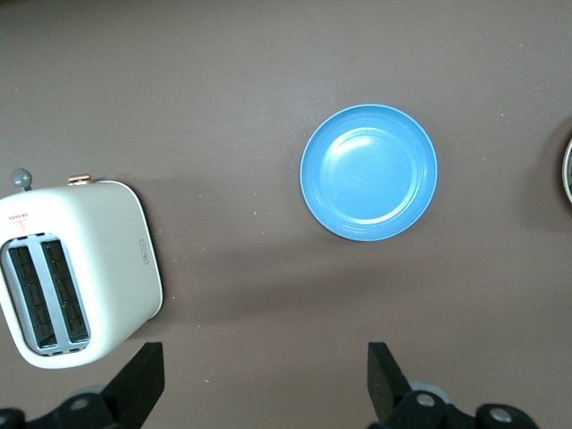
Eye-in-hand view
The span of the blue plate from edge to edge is 198 mm.
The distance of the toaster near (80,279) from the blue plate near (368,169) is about 407 mm.
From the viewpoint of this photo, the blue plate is 519 mm away.
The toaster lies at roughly 402 mm from the camera.
